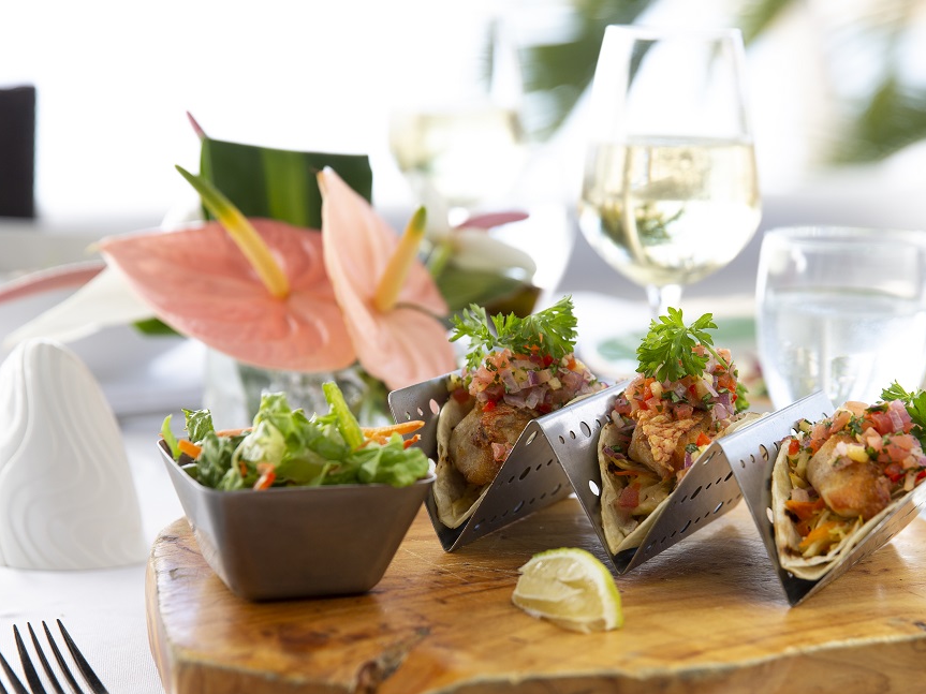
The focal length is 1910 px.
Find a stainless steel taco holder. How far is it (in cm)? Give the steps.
Position in the image: (692, 499)
Opposite edges: (394, 417), (920, 510)
Size in pixels = sqrt((920 - 394)**2 + (510 - 417)**2) = 534 px
Real size ~ 18.5 cm
Distance = focal length * real size / size in pixels = 1910 * 18.5 / 534 = 66.2 cm
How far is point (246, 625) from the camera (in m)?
0.59
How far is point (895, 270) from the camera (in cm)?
79.4
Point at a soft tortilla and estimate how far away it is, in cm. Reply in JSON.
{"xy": [793, 536], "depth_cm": 63.2}
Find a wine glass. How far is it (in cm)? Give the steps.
Position in the image: (669, 157)
Opposite edges: (660, 314), (671, 28)
Size in pixels = sqrt((671 - 660)**2 + (314 - 28)**2) = 286 px
Real size ~ 12.9 cm
Distance = focal length * real size / size in pixels = 1910 * 12.9 / 286 = 86.2 cm
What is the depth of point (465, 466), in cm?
69.5
